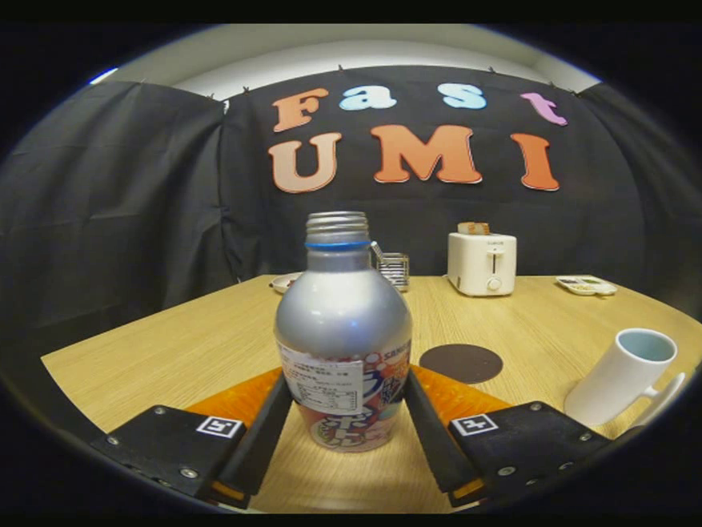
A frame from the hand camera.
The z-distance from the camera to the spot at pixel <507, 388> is 17.7 cm.
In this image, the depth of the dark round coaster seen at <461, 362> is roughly 23.6 cm.
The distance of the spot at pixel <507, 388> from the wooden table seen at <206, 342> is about 37.1 cm.
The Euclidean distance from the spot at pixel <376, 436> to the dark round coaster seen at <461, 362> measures 15.6 cm.
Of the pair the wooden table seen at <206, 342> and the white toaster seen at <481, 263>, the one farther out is the white toaster.
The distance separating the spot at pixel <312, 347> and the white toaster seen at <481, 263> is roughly 43.0 cm.
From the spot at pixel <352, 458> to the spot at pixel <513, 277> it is 45.1 cm.
